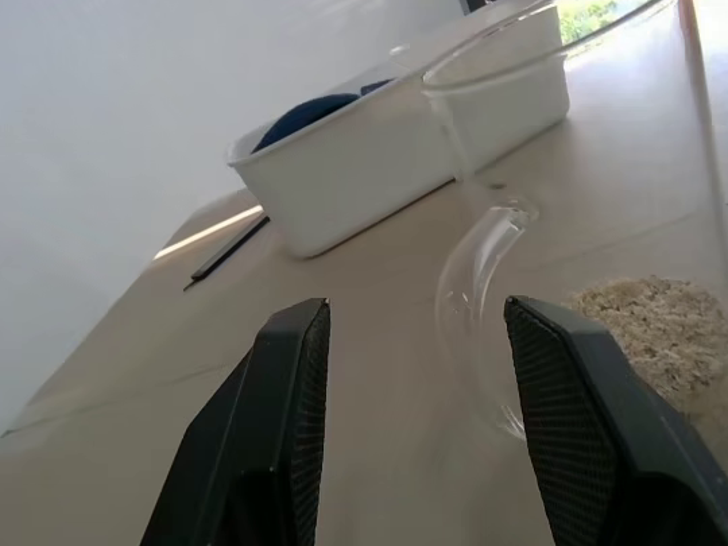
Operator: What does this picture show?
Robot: A black two-fingered gripper is close to the handle of a clear glass mug holding pale flakes, on a beige surface with a white bin behind it.
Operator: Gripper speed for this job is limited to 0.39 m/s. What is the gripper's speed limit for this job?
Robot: 0.39 m/s
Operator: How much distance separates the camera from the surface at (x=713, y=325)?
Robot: It's roughly 14.4cm from the lens.
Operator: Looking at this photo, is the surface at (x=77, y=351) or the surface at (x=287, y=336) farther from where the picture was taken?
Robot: The surface at (x=77, y=351), it's more distant.
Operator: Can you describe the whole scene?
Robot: The view is tilted and shows a beige tabletop beside a pale wall, with two black gripper fingers reaching in from the bottom. A clear glass mug with some tan, oat-like flakes in it stands on the right, its handle near the fingers. Behind it are a white bin with something dark blue inside and a thin dark stick-like object lying on the table.
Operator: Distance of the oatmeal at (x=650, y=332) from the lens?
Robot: 15.2cm, roughly.
